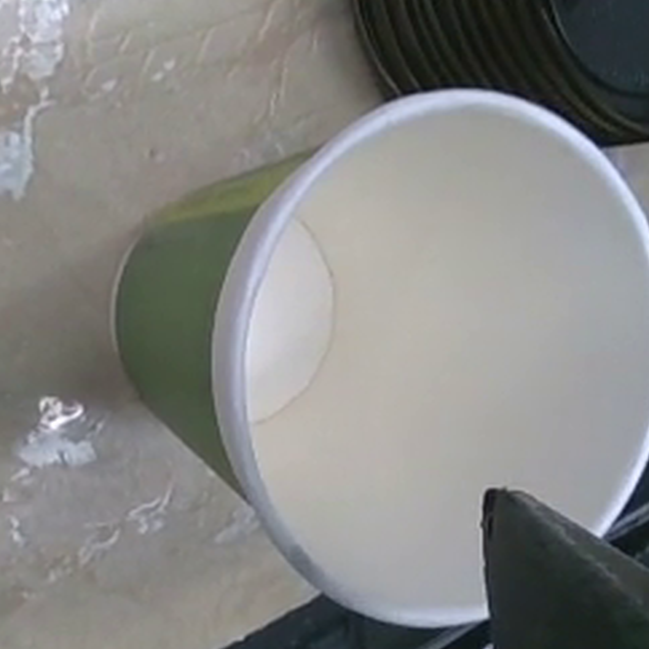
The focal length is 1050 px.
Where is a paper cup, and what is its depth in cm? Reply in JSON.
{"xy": [406, 317], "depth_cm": 25.3}
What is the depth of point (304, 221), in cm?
27.6
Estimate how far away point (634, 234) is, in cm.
18.7
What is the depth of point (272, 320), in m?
0.279
